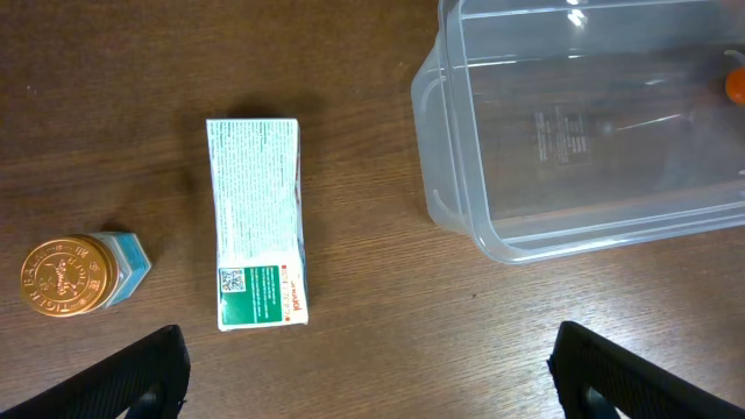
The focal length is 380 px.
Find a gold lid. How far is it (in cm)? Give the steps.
Pixel: (65, 272)
Endpoints: (69, 238), (69, 315)
Apparent size = 315 - 238 = 77 px
Actual size ≈ 3.7 cm
Depth = focal length × actual size / apparent size = 380 × 3.7 / 77 = 18.3 cm
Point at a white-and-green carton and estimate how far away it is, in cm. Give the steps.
Pixel: (254, 144)
Endpoints: (252, 120), (263, 326)
Apparent size = √((263 - 252)² + (326 - 120)²) = 206 px
Actual size ≈ 11.7 cm
Depth = focal length × actual size / apparent size = 380 × 11.7 / 206 = 21.6 cm
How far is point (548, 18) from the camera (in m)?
0.221
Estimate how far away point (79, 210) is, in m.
0.226
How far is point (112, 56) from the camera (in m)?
0.231
